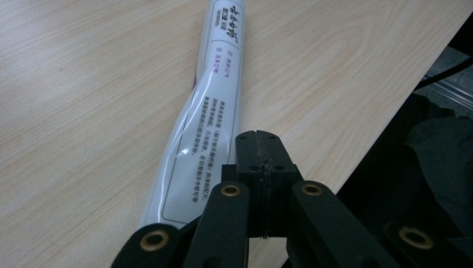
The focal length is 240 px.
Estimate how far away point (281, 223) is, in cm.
7.7
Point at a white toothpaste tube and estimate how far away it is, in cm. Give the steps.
Position in the image: (199, 150)
Edge pixels: (182, 110), (238, 127)
Apparent size = sqrt((238 - 182)^2 + (127 - 110)^2) = 59 px
Actual size ≈ 3.0 cm
Distance = focal length * actual size / apparent size = 240 * 3.0 / 59 = 12.2 cm
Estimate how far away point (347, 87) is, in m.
0.169
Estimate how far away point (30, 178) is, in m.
0.123
